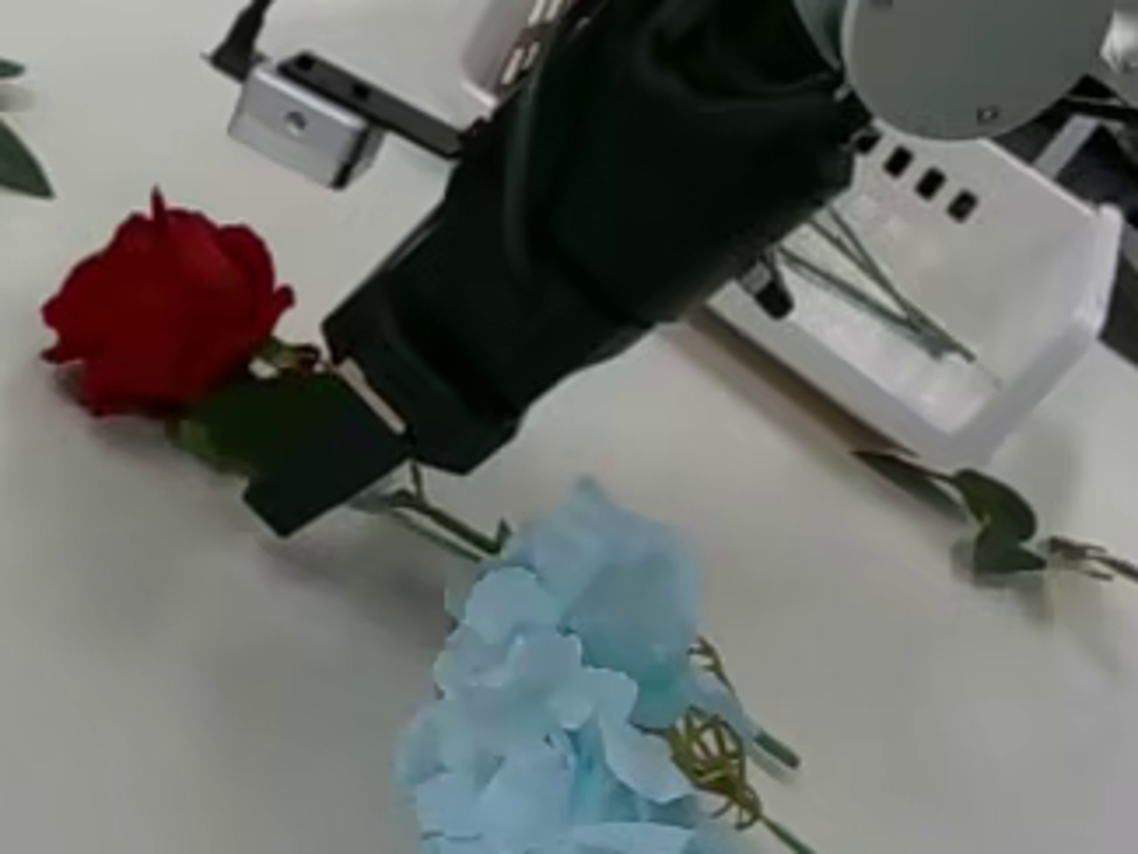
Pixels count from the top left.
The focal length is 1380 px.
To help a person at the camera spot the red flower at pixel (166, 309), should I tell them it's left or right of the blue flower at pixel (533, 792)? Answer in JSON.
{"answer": "left"}
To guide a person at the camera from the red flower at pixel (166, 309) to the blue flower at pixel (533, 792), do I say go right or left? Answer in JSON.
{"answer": "right"}
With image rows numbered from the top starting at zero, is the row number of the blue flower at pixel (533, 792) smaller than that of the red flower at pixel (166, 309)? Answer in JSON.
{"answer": "no"}
